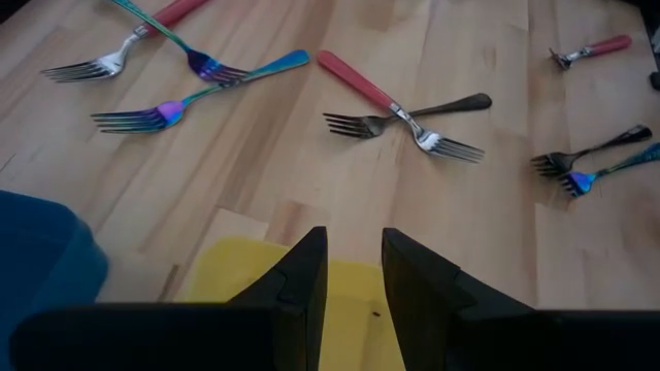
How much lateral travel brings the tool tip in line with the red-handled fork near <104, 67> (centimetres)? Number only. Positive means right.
-21.8
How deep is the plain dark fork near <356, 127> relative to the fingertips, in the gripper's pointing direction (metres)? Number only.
0.226
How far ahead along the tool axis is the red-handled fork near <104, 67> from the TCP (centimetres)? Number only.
22.2
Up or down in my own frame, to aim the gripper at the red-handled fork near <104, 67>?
up
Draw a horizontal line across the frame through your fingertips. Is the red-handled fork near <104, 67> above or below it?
above
